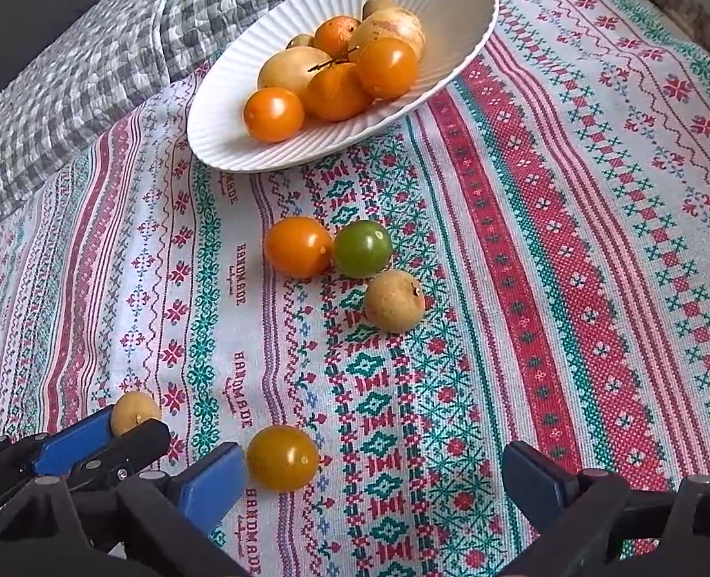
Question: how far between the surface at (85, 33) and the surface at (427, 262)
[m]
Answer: Roughly 0.734 m

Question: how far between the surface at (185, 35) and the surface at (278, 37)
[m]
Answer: Roughly 0.136 m

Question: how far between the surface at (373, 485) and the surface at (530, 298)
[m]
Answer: Roughly 0.097 m

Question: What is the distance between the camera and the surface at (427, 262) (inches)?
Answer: Roughly 8.4 in

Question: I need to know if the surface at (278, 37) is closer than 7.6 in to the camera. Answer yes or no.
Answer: No

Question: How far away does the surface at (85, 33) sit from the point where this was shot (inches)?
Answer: Roughly 23.9 in

